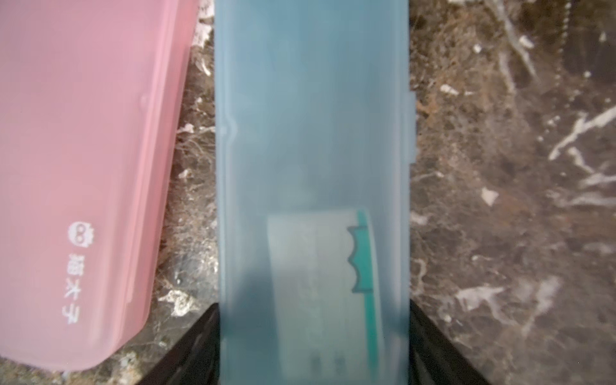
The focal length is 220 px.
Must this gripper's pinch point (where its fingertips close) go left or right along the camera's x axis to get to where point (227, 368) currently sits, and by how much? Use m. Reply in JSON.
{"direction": "left", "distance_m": 0.031}

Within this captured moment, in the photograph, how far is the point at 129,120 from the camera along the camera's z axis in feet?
0.282

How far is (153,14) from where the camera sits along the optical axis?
8.7cm

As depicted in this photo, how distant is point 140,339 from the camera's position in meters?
0.104

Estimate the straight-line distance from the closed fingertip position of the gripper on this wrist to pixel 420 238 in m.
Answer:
0.060

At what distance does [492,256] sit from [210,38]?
0.517 feet

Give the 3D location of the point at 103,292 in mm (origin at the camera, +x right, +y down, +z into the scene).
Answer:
(-80, 37, 86)

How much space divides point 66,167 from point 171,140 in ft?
0.130

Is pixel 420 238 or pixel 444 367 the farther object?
pixel 420 238

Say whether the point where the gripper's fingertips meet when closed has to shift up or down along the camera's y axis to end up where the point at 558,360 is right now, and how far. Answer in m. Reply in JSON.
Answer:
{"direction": "down", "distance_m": 0.018}

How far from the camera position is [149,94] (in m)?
0.086

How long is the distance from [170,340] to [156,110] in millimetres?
98

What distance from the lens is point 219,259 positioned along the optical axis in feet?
0.309

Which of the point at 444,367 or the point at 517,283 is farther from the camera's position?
the point at 517,283

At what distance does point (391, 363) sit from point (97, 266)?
12.0 centimetres

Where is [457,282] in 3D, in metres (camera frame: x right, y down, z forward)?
(0.068, 0.037, 0.097)

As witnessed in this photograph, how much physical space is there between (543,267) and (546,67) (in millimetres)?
82

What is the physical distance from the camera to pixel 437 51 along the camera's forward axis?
0.096 m

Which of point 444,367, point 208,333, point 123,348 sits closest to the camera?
point 444,367

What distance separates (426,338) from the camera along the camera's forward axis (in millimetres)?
71

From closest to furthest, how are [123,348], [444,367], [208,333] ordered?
[444,367] → [208,333] → [123,348]

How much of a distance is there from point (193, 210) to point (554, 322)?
6.66 inches

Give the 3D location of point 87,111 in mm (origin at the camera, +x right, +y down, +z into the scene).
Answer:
(-88, -31, 87)

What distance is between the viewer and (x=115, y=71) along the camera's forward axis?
3.42 inches

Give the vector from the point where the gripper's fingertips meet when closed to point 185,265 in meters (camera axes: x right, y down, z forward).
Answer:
(-0.057, -0.019, 0.007)

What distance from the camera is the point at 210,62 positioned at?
100mm
